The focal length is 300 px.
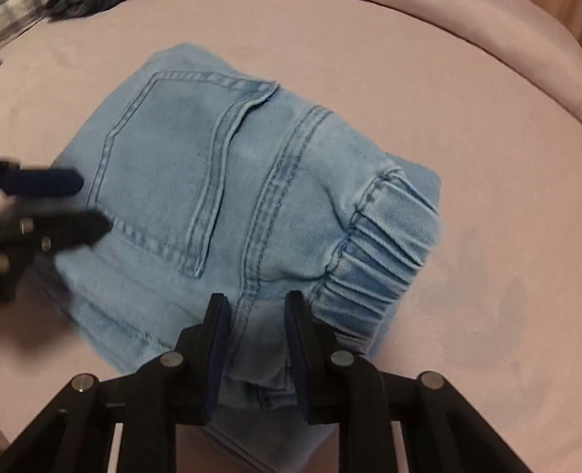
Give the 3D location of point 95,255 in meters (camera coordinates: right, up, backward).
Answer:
(-0.109, -0.011, -0.142)

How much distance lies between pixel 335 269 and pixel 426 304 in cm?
8.6

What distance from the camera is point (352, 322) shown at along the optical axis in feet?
0.391

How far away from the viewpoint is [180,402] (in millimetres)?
63

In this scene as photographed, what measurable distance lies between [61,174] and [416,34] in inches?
17.73

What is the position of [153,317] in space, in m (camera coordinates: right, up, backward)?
(-0.065, -0.039, -0.130)

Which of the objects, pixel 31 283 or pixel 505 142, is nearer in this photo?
pixel 31 283

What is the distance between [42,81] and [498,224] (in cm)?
55.4

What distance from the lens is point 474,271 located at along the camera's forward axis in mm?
172

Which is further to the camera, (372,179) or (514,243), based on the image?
(514,243)

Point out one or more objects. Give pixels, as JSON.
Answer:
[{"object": "pants", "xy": [210, 184]}]

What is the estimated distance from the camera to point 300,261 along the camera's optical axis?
0.119m

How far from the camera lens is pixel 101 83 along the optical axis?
0.271 m

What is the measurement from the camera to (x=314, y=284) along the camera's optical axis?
119 mm

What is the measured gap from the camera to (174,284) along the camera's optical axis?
0.446ft

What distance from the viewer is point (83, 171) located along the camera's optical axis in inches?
6.29

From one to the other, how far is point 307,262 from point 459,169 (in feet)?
0.577

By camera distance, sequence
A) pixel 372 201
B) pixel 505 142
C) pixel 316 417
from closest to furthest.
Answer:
pixel 316 417
pixel 372 201
pixel 505 142
